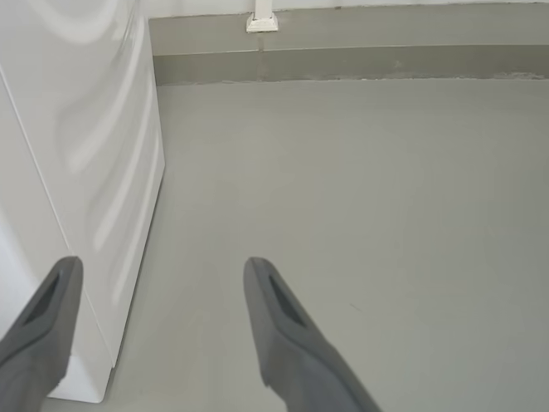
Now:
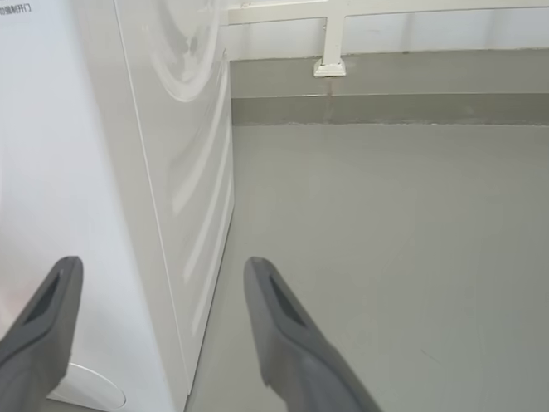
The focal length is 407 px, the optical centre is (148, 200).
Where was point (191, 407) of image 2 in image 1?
[116, 382]
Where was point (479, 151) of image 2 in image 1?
[407, 105]
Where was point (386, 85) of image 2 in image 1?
[318, 40]
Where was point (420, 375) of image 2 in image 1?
[346, 329]
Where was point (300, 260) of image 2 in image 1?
[231, 221]
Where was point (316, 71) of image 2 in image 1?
[248, 26]
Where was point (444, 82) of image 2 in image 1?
[374, 36]
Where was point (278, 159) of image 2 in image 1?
[211, 119]
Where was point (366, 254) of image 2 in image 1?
[296, 211]
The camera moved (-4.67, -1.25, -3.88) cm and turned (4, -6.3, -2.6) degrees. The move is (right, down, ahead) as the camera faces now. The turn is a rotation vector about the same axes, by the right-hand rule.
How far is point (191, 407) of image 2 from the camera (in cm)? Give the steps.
Same point in image 1: (116, 382)
Lens distortion: small
With the camera's turn undone = (116, 382) rotated by (-4, 6.3, 2.6) degrees = (151, 416)
Shift in x = 151 - 191 = -40 px
Pixels from centre = 151 - 148 = 3 px
Depth = (focal length × move right - pixels from centre × move ahead) / shift = (407 × (-4.67) - 3 × (-3.88)) / (-40) = (-1900.69 - (-11.64)) / (-40) = -1889.05 / (-40) = 47.2 cm
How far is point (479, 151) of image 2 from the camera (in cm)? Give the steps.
Same point in image 1: (407, 105)
Lens distortion: too large to triangulate
Estimated depth ≈ 73.2 cm
